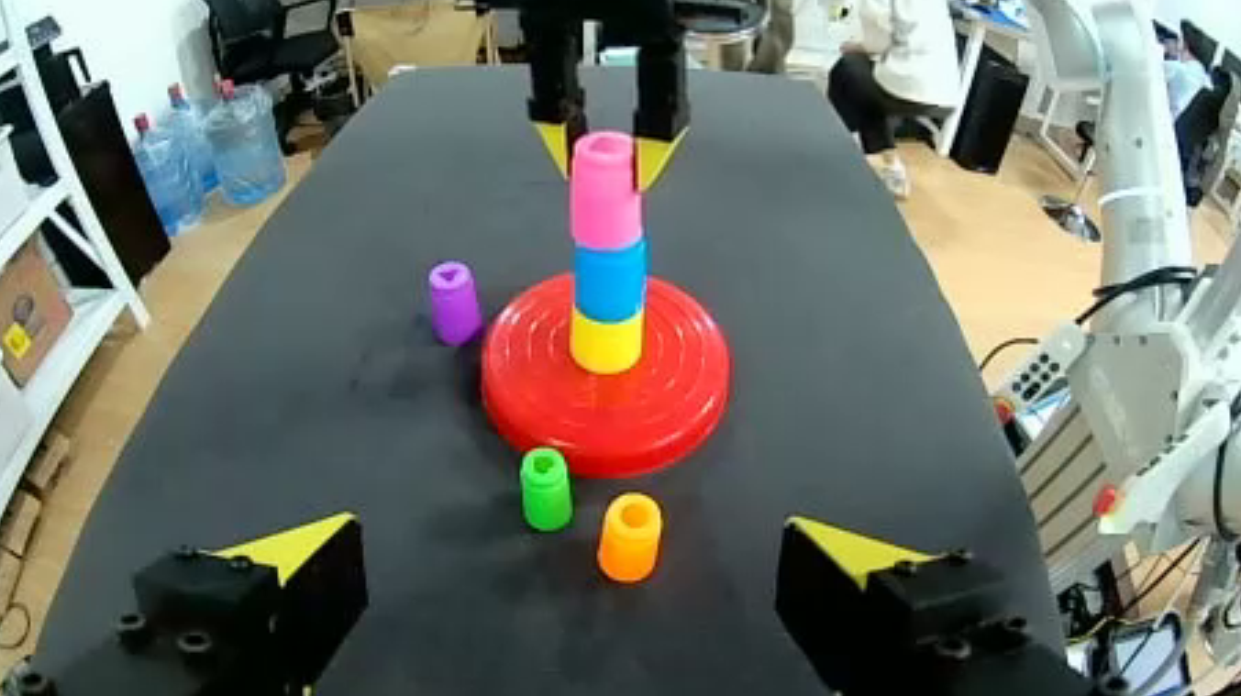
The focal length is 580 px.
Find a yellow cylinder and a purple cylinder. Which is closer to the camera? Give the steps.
Yellow cylinder: at (606, 345), depth ≈ 35.9 cm
Purple cylinder: at (452, 281), depth ≈ 40.4 cm
Depths: 35.9 < 40.4
Closer: yellow cylinder
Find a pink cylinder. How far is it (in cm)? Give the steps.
Location: (601, 191)
Endpoints: (606, 133), (606, 248)
Span in pixels = 248 - 133 = 115 px
Physical span ≈ 6.2 cm
Depth = focal length * physical span / span in pixels = 580 * 6.2 / 115 = 31.3 cm
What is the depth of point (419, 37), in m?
1.642
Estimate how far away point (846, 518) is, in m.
0.313
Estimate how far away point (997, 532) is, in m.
0.289
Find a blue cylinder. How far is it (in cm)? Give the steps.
Location: (606, 276)
Endpoints: (576, 280), (645, 280)
Span in pixels = 645 - 576 = 69 px
Physical span ≈ 4.0 cm
Depth = focal length * physical span / span in pixels = 580 * 4.0 / 69 = 33.6 cm
